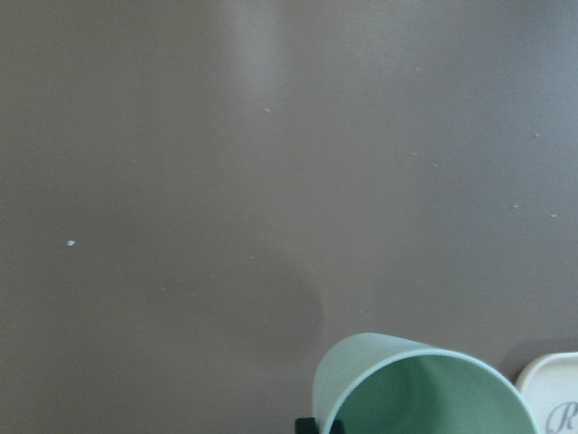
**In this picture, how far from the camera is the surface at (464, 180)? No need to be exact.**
Estimated at 30 cm.

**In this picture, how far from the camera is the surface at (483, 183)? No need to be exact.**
Estimated at 31 cm.

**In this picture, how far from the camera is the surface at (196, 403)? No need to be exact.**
Estimated at 26 cm.

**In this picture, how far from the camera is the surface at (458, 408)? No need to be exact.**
Estimated at 21 cm.

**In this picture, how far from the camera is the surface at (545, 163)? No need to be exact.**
Estimated at 32 cm.

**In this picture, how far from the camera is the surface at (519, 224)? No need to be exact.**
Estimated at 30 cm.

